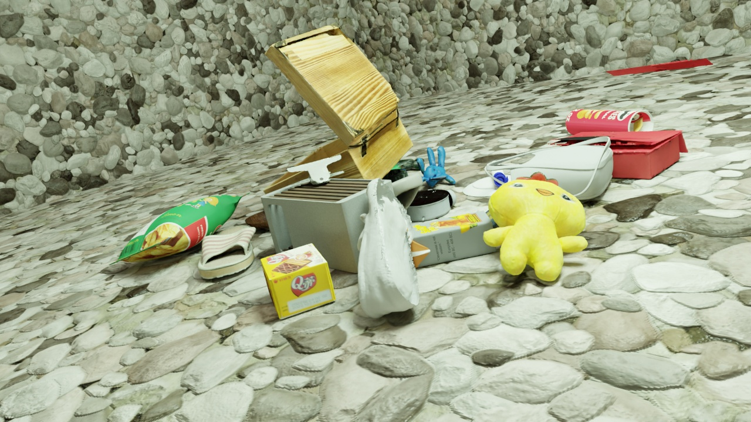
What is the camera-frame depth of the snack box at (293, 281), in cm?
77.3
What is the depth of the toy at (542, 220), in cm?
74.2
